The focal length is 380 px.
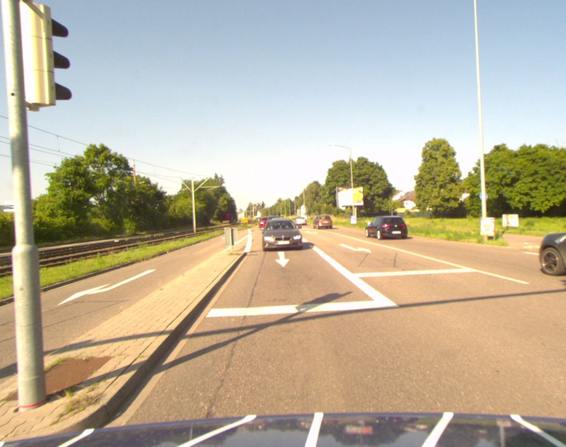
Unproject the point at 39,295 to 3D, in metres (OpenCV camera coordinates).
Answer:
(-5.88, 1.76, 9.99)

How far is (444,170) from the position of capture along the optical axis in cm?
6518

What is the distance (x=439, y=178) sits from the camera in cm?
6593

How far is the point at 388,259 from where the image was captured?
1316cm

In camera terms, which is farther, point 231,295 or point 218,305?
point 231,295

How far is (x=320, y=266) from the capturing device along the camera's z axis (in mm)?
11997

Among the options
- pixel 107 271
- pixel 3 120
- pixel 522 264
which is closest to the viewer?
pixel 3 120

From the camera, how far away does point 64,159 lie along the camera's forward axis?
141 ft

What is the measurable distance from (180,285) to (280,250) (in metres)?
9.12

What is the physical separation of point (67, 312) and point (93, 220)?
143 ft

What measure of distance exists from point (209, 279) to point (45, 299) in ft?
12.5

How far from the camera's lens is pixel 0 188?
116 inches

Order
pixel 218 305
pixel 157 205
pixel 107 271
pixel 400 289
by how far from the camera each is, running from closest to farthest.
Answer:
pixel 218 305 → pixel 400 289 → pixel 107 271 → pixel 157 205

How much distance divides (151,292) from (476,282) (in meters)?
7.52

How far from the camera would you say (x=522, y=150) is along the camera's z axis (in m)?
48.4

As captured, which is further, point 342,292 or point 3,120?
point 342,292

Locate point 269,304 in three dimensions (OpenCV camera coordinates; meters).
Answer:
(-0.23, 1.55, 7.42)

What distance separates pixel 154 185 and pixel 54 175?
1007 inches

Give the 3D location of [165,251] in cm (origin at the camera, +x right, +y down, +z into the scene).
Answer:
(-603, 148, 2066)

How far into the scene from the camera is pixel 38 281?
12.0m

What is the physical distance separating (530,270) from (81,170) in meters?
43.5

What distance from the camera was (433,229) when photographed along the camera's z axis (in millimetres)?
25760

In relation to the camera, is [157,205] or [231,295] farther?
[157,205]
